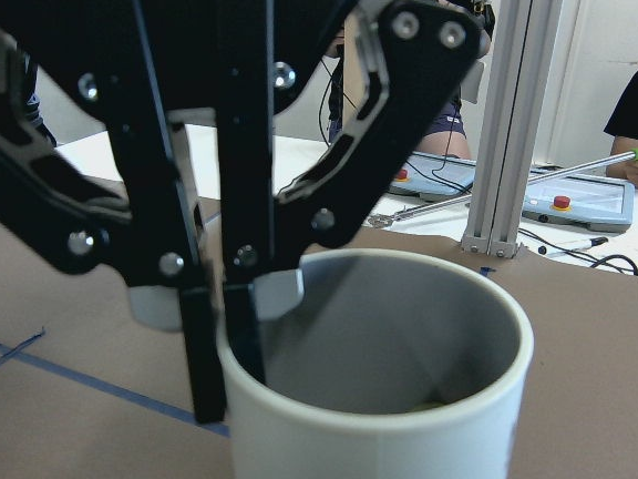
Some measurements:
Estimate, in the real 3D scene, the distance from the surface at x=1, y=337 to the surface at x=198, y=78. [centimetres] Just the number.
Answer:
51.4
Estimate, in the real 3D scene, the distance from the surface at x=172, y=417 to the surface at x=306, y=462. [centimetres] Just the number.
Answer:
32.8
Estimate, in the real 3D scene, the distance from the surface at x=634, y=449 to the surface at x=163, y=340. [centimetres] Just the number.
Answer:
42.2
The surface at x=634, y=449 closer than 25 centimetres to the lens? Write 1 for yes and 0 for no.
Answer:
0
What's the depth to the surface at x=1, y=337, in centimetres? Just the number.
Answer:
51.8
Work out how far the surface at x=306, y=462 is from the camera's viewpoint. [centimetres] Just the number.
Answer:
13.0
